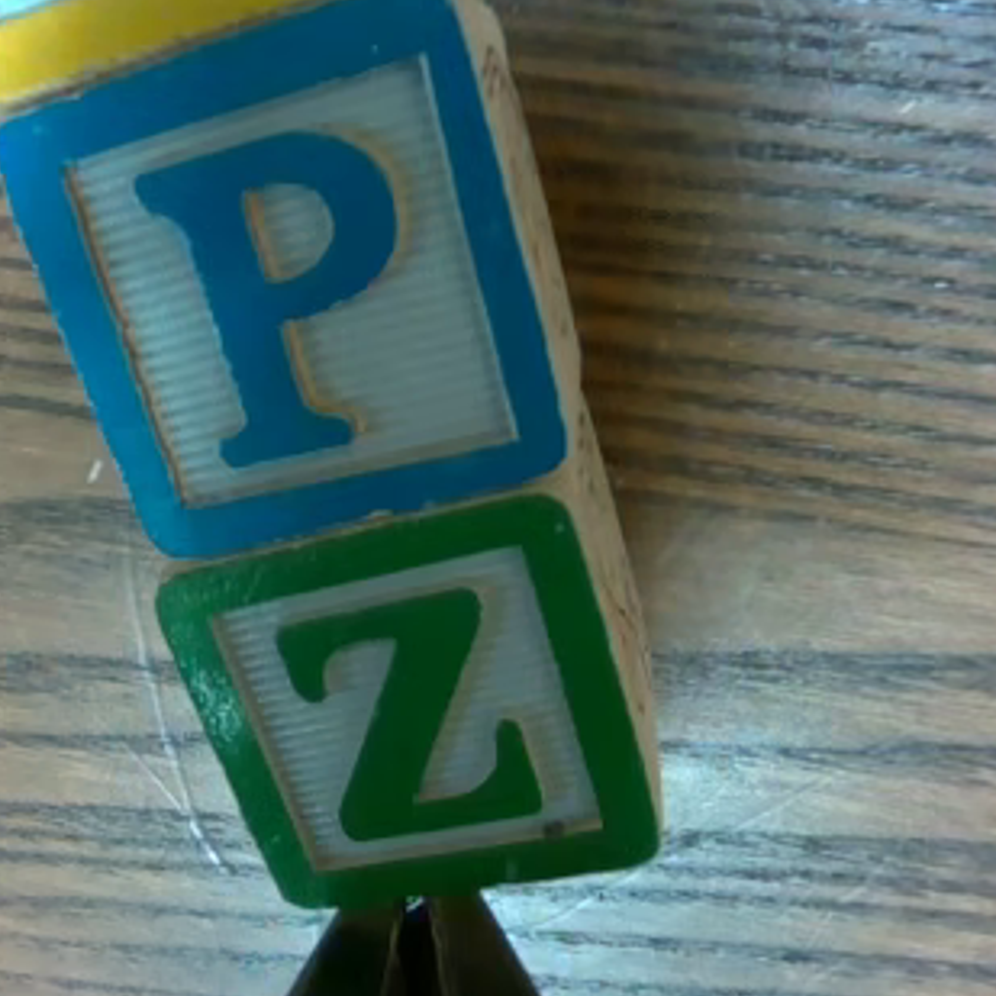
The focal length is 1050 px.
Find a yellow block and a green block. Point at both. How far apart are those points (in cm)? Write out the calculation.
Yellow block: at (43, 27), depth ≈ 5.9 cm
Green block: at (401, 659), depth ≈ 7.2 cm
Offset in the image plane ≈ 4.3 cm
Depth offset = 7.2 - 5.9 = 1.3 cm
Total distance = √(offset in the image plane² + depth offset²) = √(4.3² + 1.3²) = 4.5 cm
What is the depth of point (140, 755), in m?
0.117
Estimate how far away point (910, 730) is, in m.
0.100
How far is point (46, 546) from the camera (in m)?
0.108
